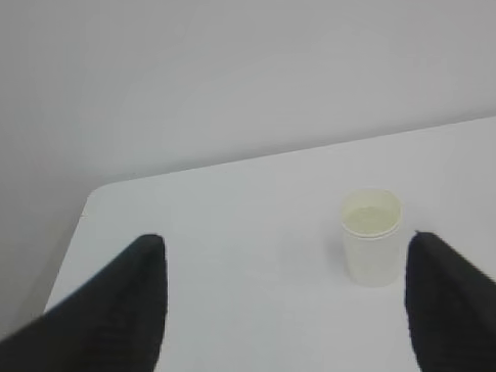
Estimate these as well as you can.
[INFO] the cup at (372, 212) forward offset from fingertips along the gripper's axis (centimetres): 38.3
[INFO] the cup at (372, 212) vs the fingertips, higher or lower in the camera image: higher
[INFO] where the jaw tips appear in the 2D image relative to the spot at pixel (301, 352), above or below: above
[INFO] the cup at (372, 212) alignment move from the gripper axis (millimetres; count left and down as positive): [-100, 198]
